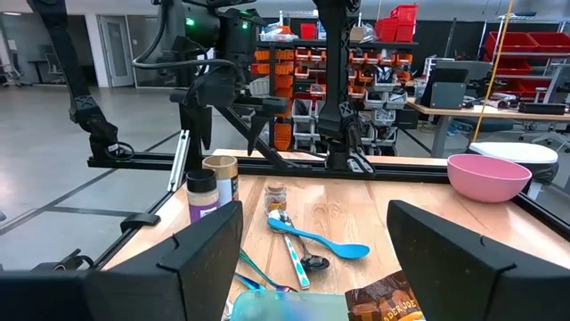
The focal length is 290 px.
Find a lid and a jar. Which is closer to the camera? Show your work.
Lid: pixel (200, 177), depth ≈ 42.5 cm
Jar: pixel (276, 190), depth ≈ 52.4 cm
Compare the depths: 42.5 < 52.4
Closer to the camera: lid
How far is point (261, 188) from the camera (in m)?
0.653
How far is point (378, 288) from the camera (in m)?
0.232
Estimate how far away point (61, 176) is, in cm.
264.2
